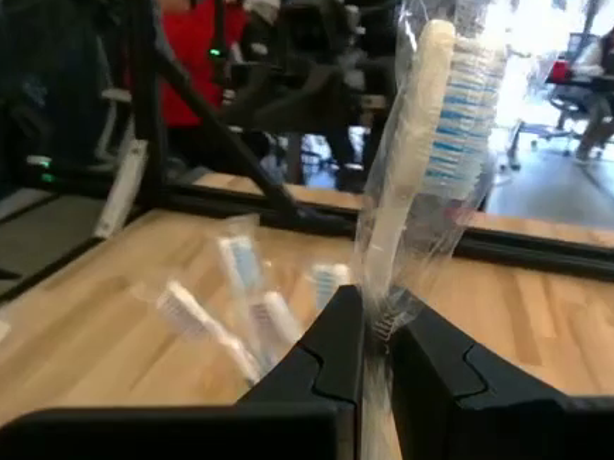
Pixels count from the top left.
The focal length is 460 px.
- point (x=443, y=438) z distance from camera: 6.3 cm.
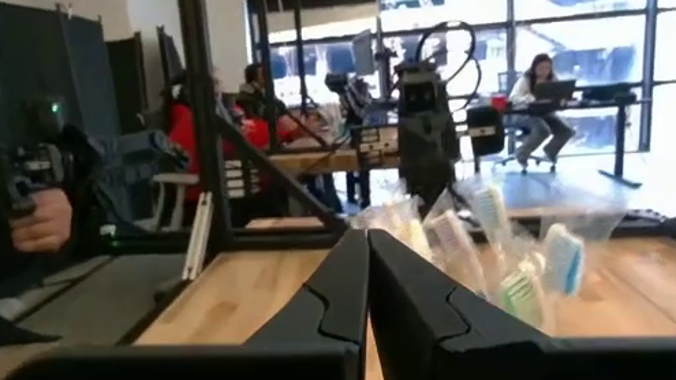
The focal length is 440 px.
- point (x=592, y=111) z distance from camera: 424.4 cm.
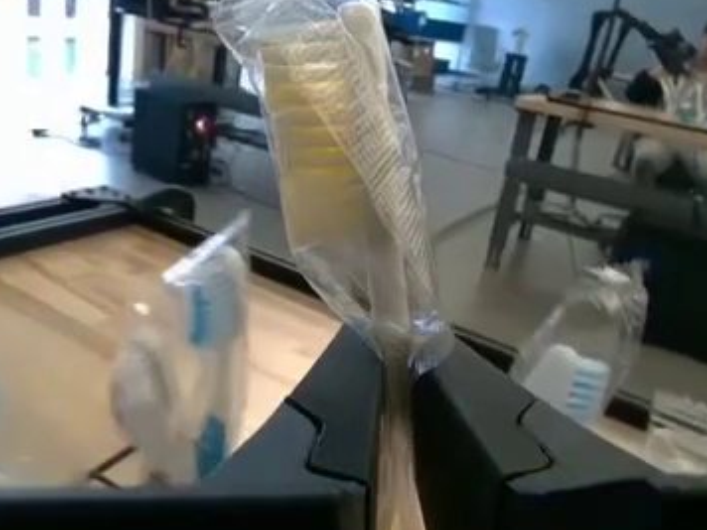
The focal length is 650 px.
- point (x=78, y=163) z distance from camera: 350.1 cm.
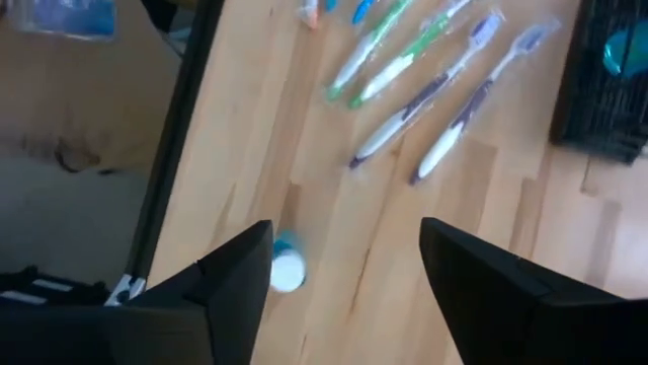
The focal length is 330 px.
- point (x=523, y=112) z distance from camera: 30.1 cm.
